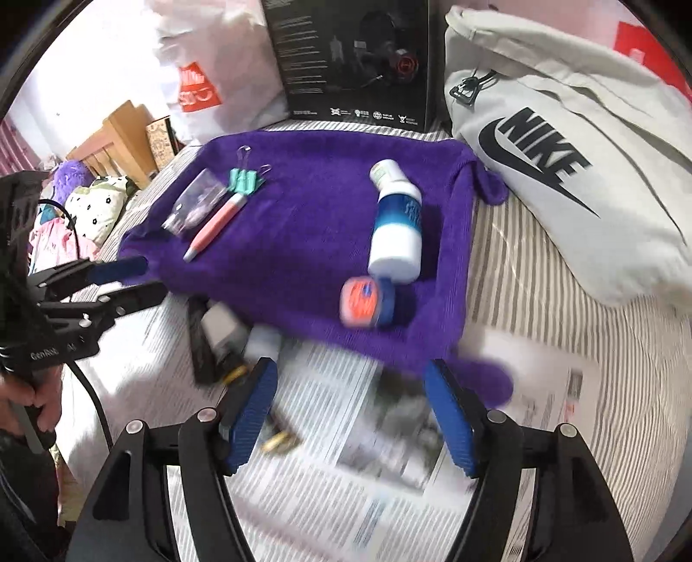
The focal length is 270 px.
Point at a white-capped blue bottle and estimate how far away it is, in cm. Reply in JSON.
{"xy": [397, 242], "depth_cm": 17.0}
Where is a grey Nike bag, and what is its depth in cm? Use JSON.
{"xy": [539, 122], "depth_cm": 14.9}
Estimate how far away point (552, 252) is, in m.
0.198
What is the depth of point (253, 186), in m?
0.258
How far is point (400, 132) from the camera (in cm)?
30.4
